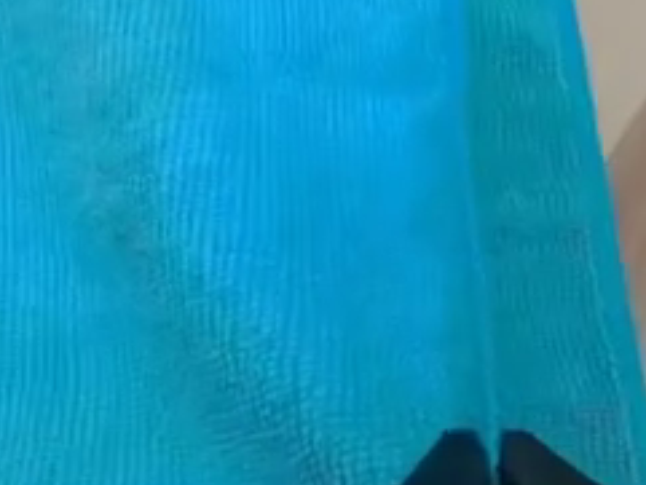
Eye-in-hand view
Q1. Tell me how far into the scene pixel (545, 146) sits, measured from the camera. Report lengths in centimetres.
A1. 18.9 cm

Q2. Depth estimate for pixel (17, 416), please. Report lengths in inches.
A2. 6.6 in

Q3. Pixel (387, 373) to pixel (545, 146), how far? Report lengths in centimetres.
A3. 6.3 cm

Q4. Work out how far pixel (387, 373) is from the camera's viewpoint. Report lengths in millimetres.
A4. 167 mm

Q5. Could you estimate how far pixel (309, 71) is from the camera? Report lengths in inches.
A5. 7.5 in

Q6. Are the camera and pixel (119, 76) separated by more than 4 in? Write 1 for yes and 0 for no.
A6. 1

